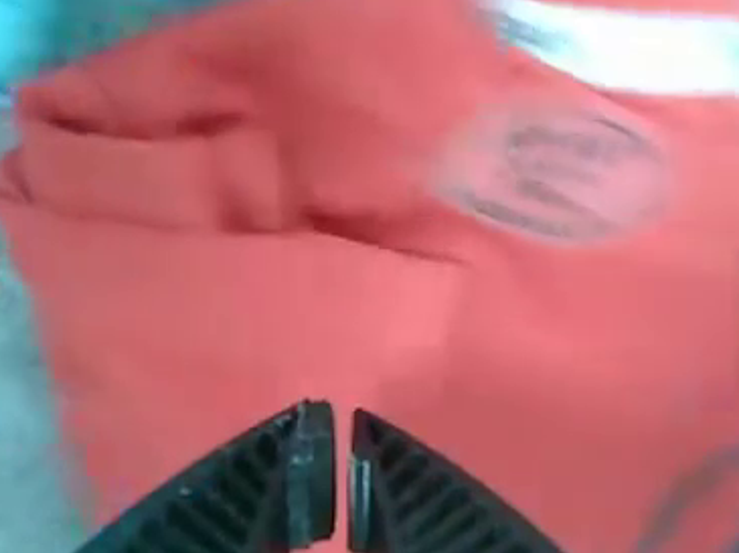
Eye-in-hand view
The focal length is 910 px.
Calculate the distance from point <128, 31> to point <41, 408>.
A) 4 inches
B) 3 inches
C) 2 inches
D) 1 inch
B) 3 inches

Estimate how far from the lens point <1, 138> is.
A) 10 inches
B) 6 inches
B) 6 inches

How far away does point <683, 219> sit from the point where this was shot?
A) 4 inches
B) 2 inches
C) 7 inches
C) 7 inches

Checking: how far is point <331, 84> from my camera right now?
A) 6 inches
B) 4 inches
A) 6 inches

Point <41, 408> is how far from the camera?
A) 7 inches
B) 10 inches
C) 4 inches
A) 7 inches

